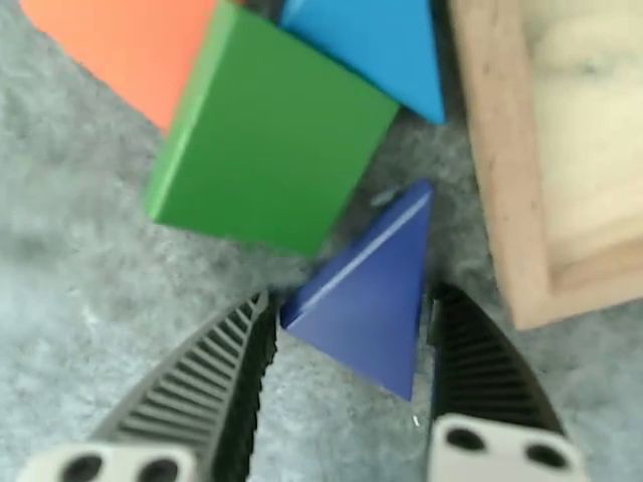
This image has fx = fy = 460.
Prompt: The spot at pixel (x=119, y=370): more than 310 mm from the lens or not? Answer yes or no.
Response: No

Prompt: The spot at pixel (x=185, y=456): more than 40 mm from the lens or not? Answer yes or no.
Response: Yes

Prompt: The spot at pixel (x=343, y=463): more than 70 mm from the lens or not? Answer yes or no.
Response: Yes

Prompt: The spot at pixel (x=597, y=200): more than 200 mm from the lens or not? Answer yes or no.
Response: No

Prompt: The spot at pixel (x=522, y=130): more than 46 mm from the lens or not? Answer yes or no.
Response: Yes

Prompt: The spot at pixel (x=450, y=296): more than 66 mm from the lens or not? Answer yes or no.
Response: Yes

